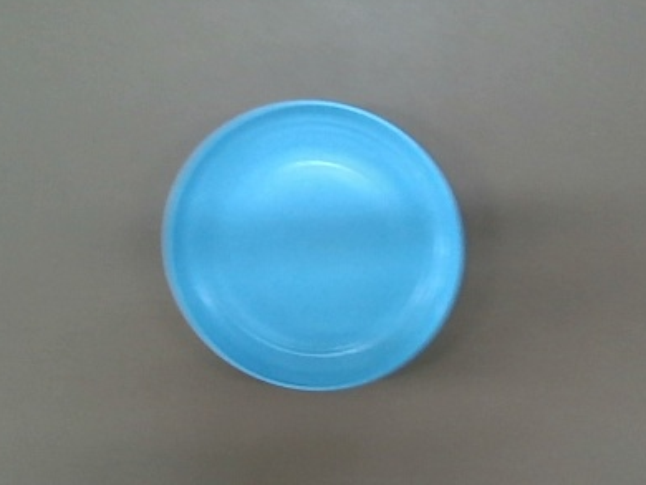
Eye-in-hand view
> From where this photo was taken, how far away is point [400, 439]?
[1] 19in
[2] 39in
1
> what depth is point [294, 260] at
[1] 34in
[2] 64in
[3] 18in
3
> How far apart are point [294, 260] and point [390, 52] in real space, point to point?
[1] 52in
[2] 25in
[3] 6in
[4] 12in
3
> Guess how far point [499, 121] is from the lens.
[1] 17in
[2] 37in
1
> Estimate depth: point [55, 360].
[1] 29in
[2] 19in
2
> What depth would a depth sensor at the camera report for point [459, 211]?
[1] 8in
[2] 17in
2
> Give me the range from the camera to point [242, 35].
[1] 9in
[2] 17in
2
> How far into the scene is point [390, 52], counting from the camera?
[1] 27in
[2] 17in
2
